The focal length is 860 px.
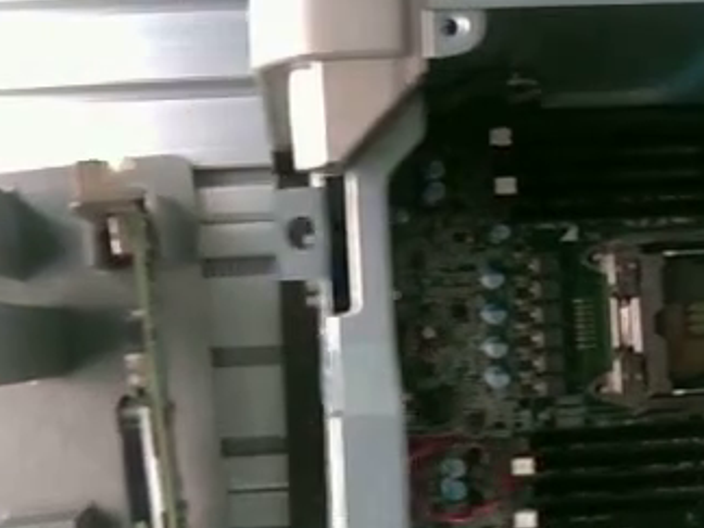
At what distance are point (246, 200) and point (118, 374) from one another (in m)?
0.09

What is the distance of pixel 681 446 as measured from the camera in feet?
1.19

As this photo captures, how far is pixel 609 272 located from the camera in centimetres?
36.5

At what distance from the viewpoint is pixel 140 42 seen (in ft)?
1.26

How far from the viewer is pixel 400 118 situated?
9.08 inches

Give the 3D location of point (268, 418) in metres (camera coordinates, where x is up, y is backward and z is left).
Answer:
(-0.068, -0.373, 0.037)

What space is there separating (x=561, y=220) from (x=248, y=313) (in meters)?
0.14

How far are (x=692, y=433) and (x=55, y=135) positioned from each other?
0.30 metres

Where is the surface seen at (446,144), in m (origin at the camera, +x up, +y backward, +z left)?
(0.050, -0.367, -0.040)

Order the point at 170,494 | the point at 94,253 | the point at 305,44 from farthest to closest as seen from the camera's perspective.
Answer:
the point at 94,253, the point at 170,494, the point at 305,44

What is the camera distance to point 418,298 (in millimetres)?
363

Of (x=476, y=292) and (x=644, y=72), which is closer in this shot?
(x=644, y=72)

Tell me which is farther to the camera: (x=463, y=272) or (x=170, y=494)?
(x=463, y=272)

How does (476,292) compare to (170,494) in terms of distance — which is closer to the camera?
(170,494)

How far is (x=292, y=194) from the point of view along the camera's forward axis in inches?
9.00

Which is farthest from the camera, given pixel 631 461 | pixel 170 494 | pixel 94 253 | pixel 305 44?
pixel 631 461

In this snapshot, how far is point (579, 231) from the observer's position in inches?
14.51

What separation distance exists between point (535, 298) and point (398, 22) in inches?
6.97

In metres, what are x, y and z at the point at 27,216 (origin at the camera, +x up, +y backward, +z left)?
(0.021, -0.368, 0.141)

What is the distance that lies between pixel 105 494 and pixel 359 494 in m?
0.19

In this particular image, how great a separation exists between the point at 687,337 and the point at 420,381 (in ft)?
0.38

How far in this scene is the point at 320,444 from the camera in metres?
0.36

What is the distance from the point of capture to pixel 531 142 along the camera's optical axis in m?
0.37
